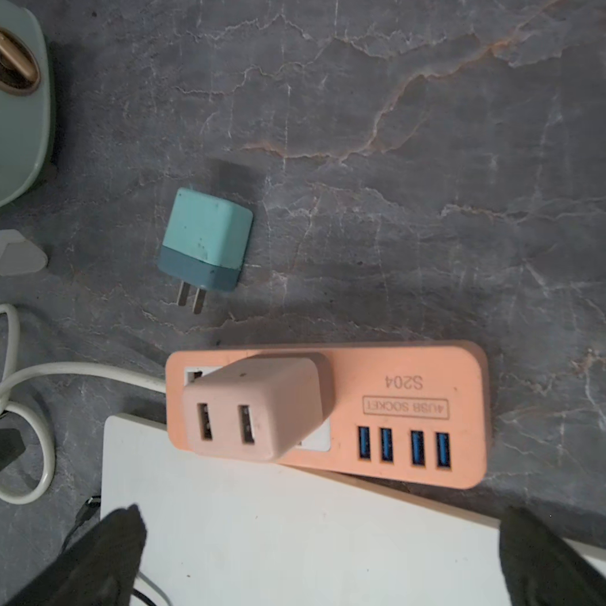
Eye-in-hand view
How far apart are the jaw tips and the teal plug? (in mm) 148
